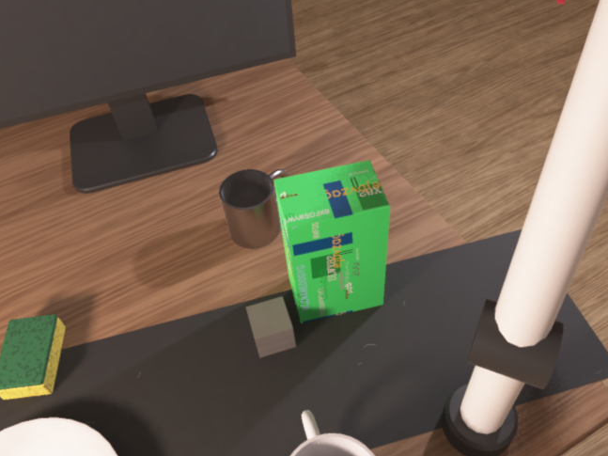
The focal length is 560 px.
Is the box near (335, 239) more than 800 mm from where the picture was taken?
A) Yes
B) No
-> B
Roughly how far is the sponge near (29, 357) from the box near (335, 239) in the actual scene?
A) 3034 mm
B) 1499 mm
C) 366 mm
D) 741 mm
-> C
What's the depth to point (467, 403)?
A) 1005 mm
B) 1957 mm
C) 516 mm
D) 265 mm
-> C
Give the depth of the monitor near (98, 39) relative to the camera.
A) 195 mm
B) 304 mm
C) 737 mm
D) 473 mm
-> C
Of point (247, 191) and the sponge near (29, 357), which is a longer way from the camera?
A) the sponge near (29, 357)
B) point (247, 191)
-> B
